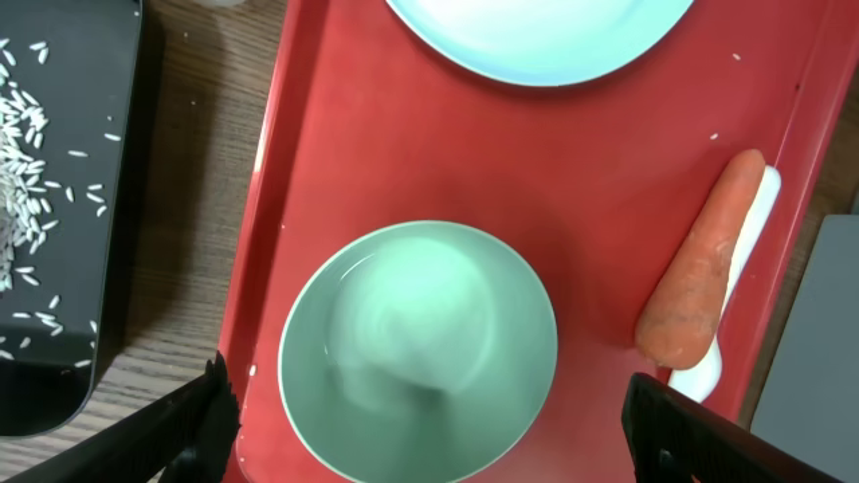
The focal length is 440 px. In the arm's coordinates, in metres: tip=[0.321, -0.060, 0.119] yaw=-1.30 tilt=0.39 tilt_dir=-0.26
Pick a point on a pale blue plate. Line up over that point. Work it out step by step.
Pale blue plate: pixel (532, 42)
Going straight down, the gripper lands at: (376, 280)
Error right in the image ~ 0.079 m
Error up in the image ~ 0.119 m
Image right, in the arm's axes = (cos(yaw), sin(yaw)) = (cos(-1.30), sin(-1.30)) = (0.267, -0.964)
Image up, in the arm's axes = (-sin(yaw), cos(yaw)) = (0.964, 0.267)
Move = error right * image right + error up * image up = 0.079 * (0.267, -0.964) + 0.119 * (0.964, 0.267) = (0.136, -0.044) m
Goal = tip + move = (0.321, -0.060) + (0.136, -0.044) = (0.457, -0.104) m
Length of the move = sqrt(0.136**2 + (-0.044)**2) = 0.143 m
Already lined up (within 0.02 m)? 0.143 >= 0.02, so no
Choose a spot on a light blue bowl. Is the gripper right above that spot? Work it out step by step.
Light blue bowl: pixel (416, 364)
Going straight down, the gripper lands at: (376, 280)
Error right in the image ~ 0.021 m
Error up in the image ~ -0.047 m
Image right, in the arm's axes = (cos(yaw), sin(yaw)) = (cos(-1.30), sin(-1.30)) = (0.267, -0.964)
Image up, in the arm's axes = (-sin(yaw), cos(yaw)) = (0.964, 0.267)
Move = error right * image right + error up * image up = 0.021 * (0.267, -0.964) + (-0.047) * (0.964, 0.267) = (-0.040, -0.033) m
Goal = tip + move = (0.321, -0.060) + (-0.040, -0.033) = (0.281, -0.093) m
Length of the move = sqrt((-0.040)**2 + (-0.033)**2) = 0.052 m
Lined up (within 0.02 m)? 0.052 >= 0.02, so no
